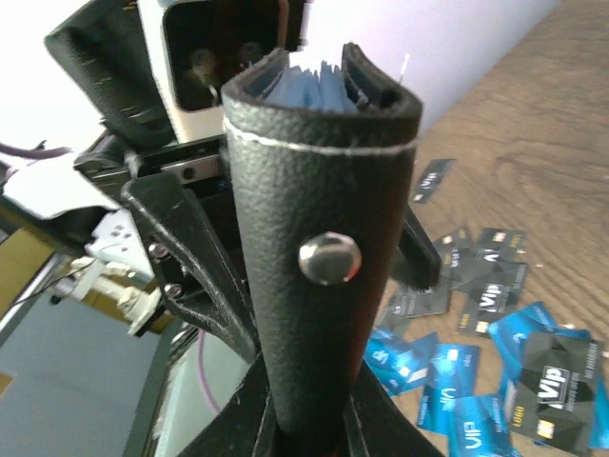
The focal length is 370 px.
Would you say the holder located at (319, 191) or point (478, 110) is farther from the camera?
point (478, 110)
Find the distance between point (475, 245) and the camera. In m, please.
0.432 meters
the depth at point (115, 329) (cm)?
361.0 centimeters
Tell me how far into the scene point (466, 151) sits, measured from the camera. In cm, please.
54.8 centimeters
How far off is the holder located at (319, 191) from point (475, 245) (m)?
0.440 meters
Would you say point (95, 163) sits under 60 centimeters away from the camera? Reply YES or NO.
YES
